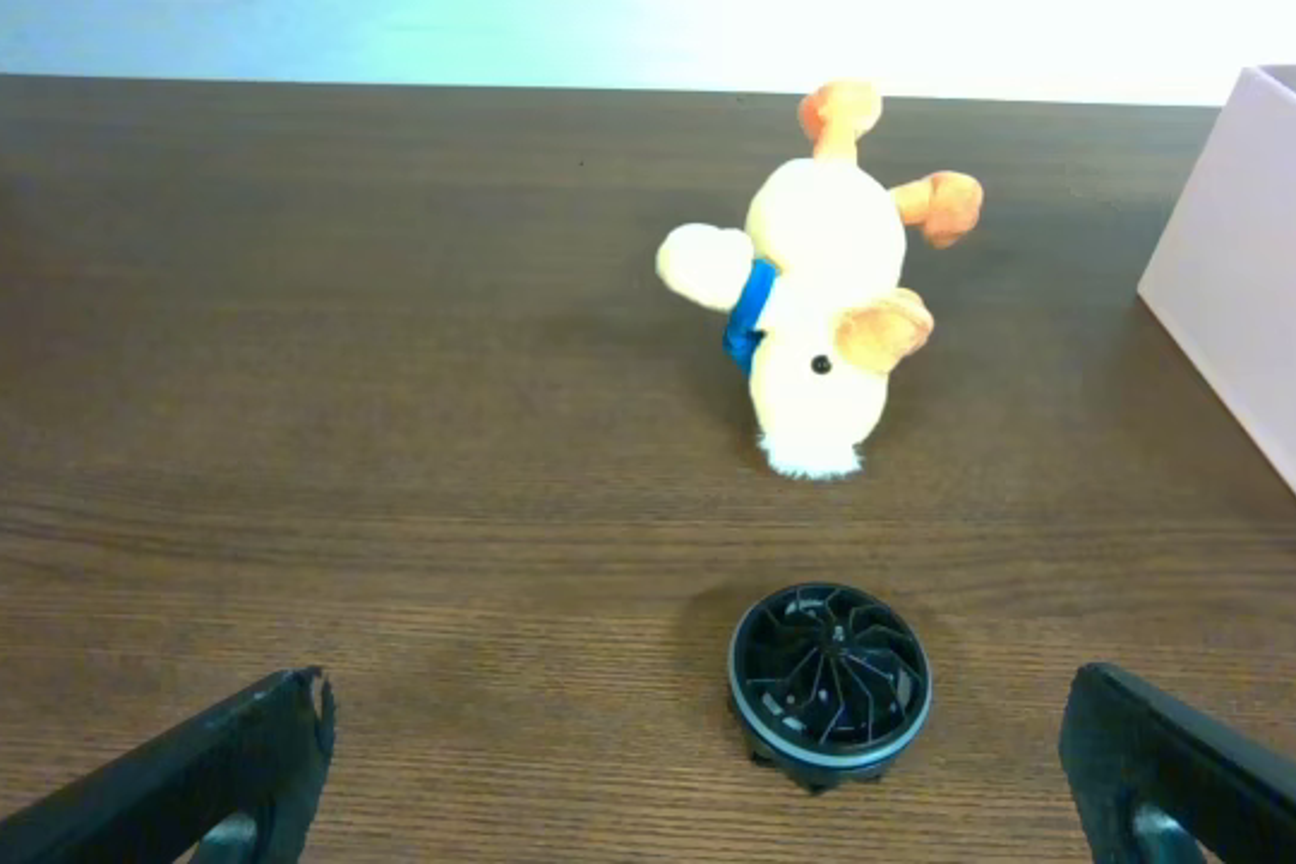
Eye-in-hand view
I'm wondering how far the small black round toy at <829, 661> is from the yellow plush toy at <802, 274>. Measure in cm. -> 13.8 centimeters.
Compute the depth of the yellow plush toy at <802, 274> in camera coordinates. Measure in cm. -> 27.6 centimeters.
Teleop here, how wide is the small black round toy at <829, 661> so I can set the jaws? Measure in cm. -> 5.1 centimeters.
